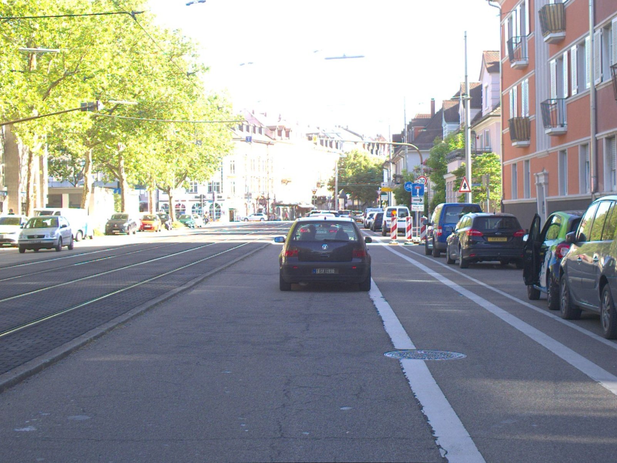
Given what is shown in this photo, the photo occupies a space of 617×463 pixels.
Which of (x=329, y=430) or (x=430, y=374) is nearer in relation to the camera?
(x=329, y=430)

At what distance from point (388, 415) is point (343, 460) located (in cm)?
171

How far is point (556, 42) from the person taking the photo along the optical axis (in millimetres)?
47526

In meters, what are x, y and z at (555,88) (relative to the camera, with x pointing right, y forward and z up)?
(8.92, 47.57, 5.13)

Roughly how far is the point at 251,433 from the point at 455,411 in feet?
5.92

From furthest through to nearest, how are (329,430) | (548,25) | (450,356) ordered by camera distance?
(548,25) > (450,356) > (329,430)

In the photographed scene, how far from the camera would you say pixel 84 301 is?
19.9m

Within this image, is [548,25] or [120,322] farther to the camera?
[548,25]

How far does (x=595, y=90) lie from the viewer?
41.0 metres

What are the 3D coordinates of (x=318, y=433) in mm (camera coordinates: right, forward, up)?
(67, 9117, -1384)

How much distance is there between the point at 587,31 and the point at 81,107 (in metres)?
33.9

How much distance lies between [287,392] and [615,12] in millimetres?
28834

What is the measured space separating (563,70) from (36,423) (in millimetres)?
38197

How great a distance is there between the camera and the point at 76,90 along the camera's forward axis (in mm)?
72808

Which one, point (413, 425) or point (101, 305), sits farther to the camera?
point (101, 305)

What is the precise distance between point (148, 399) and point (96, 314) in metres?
7.41

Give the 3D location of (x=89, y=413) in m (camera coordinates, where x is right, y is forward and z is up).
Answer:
(-1.63, 9.87, -1.34)

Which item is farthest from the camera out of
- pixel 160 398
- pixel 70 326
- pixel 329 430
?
pixel 70 326

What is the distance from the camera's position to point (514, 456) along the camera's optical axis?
827 centimetres

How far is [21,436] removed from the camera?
8.79 meters

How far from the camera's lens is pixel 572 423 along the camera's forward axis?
9601mm

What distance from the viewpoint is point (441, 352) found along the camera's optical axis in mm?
14230

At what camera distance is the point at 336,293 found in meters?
24.0
